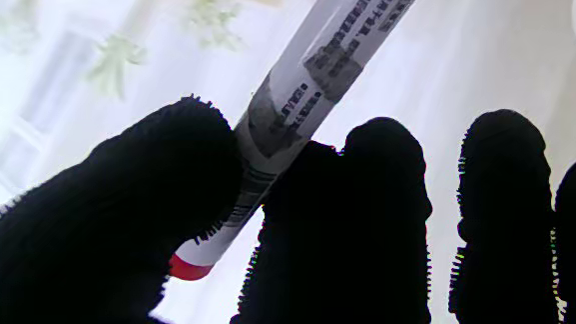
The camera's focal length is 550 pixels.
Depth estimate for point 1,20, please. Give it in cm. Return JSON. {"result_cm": 62.9}
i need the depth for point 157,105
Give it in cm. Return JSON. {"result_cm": 44.1}
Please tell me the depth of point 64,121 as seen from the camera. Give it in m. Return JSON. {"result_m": 0.512}
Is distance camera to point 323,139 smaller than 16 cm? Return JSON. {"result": false}
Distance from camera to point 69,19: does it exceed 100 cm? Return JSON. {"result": false}
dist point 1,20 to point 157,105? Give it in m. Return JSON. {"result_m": 0.298}
